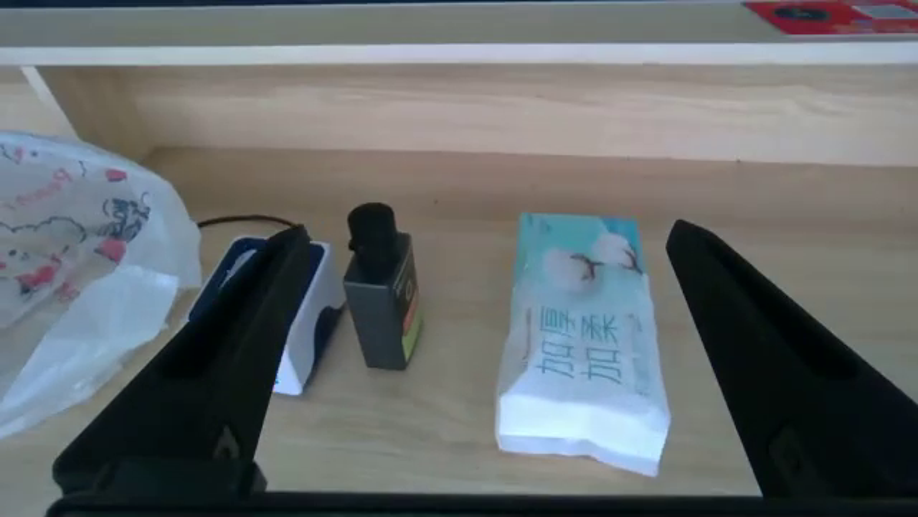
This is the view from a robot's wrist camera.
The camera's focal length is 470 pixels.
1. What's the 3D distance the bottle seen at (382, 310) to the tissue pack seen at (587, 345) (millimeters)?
approx 147 millimeters
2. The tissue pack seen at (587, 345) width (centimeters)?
Just about 11 centimeters.
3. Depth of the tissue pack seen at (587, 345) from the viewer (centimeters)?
Somewhere near 33 centimeters.
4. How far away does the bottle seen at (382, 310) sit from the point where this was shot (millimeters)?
Estimated at 338 millimeters.
